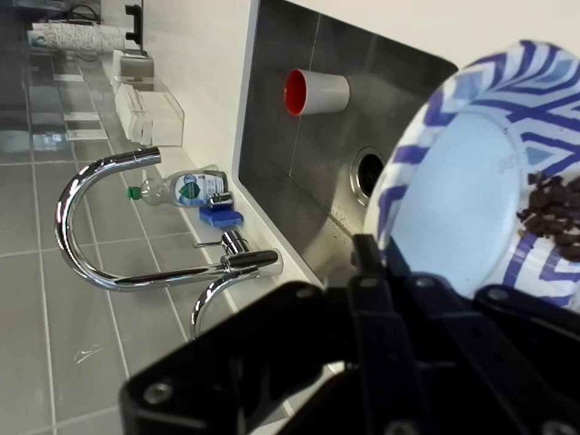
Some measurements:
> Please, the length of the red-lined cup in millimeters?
134 mm
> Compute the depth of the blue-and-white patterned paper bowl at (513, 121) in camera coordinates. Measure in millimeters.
184 mm
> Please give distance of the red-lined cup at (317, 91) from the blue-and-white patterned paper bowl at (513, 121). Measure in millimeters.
720 mm
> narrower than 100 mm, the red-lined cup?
yes
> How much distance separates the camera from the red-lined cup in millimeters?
871 mm
